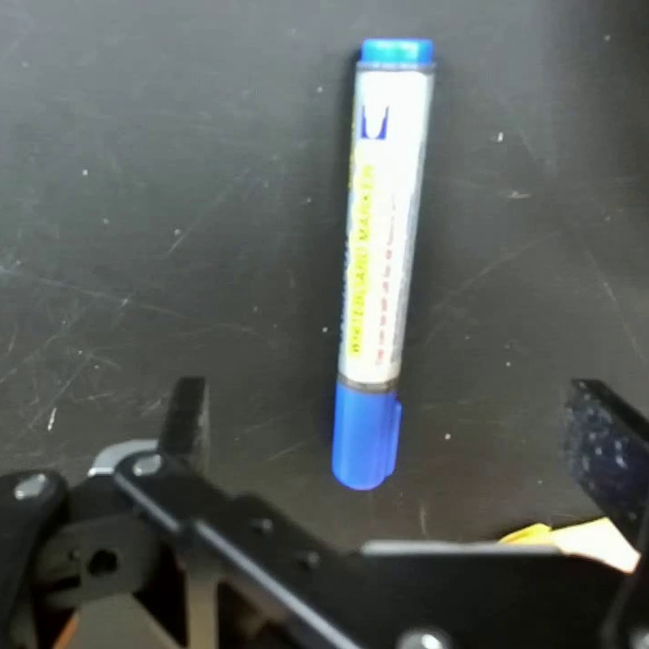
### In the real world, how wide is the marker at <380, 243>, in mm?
18 mm

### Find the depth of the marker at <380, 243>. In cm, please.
17.0 cm

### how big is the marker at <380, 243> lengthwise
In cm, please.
12.8 cm

